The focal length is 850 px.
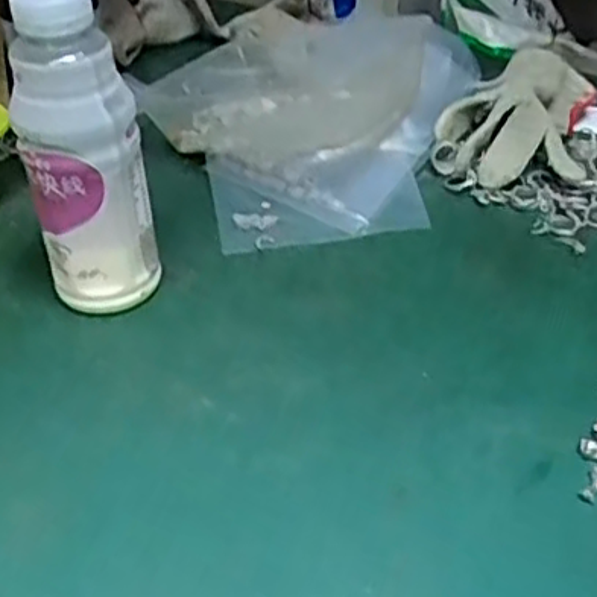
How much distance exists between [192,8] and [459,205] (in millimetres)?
383

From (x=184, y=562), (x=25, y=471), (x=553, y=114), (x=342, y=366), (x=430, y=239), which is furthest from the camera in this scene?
(x=553, y=114)

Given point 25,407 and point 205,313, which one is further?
point 205,313

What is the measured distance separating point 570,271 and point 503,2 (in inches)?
53.71

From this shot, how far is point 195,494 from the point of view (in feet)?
1.42

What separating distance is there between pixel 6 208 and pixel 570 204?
16.21 inches

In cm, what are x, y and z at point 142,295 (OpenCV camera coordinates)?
(-9.8, -0.2, 54.3)

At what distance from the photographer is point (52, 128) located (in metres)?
0.46

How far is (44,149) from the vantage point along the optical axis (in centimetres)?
46.6

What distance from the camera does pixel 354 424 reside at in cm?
46.6

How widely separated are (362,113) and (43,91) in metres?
0.28

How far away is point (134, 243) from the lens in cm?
52.3

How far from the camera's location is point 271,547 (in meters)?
0.41

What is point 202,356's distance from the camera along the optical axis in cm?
51.8

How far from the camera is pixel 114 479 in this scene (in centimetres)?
44.3

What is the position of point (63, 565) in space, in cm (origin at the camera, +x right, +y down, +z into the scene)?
(-10.8, 12.3, 40.1)

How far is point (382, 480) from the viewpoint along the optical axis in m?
0.44

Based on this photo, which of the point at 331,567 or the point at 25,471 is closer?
the point at 331,567

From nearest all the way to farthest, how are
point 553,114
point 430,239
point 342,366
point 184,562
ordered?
point 184,562, point 342,366, point 430,239, point 553,114

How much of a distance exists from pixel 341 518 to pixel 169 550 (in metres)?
0.08

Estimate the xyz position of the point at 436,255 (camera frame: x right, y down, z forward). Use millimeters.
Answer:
(96, -29, 587)

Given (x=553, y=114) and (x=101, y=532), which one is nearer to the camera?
(x=101, y=532)

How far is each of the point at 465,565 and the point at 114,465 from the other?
18.6 centimetres
